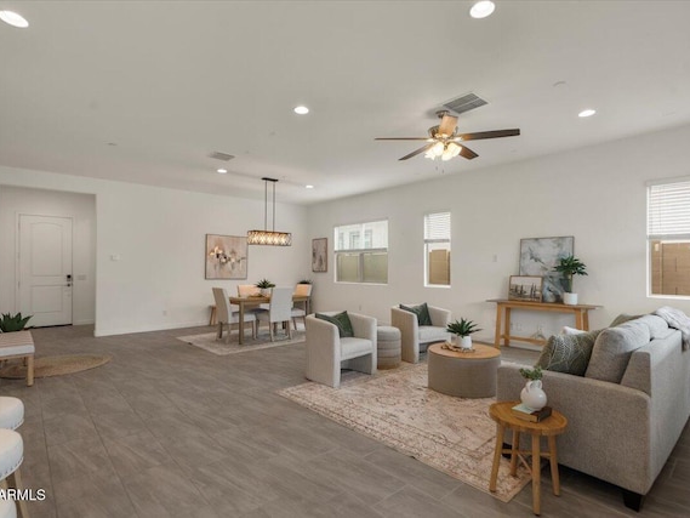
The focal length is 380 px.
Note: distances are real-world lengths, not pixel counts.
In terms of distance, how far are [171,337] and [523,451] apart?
6.29 metres

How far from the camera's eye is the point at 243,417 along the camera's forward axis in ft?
10.8

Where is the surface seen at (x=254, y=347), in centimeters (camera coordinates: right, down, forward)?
(-147, 143, 608)

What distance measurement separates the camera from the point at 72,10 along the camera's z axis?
244cm

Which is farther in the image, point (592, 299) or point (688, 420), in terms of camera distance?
point (592, 299)

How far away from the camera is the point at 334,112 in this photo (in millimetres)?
4016

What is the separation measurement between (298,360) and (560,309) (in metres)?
3.67

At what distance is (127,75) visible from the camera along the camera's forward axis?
10.7 ft

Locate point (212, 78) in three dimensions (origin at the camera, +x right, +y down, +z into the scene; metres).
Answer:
(-1.16, -1.59, 3.32)

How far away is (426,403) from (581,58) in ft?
10.6

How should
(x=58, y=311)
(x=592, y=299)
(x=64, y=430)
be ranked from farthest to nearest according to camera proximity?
1. (x=58, y=311)
2. (x=592, y=299)
3. (x=64, y=430)

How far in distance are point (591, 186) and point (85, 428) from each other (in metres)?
6.43

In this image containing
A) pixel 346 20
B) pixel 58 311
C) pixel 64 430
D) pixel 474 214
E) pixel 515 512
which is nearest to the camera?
pixel 515 512

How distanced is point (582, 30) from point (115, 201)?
759 cm

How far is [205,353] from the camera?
567cm

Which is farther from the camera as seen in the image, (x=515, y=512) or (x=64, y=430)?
(x=64, y=430)

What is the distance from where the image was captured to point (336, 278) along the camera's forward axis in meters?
9.40

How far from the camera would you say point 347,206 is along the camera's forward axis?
902cm

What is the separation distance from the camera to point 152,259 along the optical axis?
25.0ft

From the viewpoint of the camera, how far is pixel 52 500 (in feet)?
7.00

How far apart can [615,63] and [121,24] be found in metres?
3.79

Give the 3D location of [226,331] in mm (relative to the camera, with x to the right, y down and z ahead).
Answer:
(-2369, 1452, 7512)

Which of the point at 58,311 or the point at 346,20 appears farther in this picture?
the point at 58,311
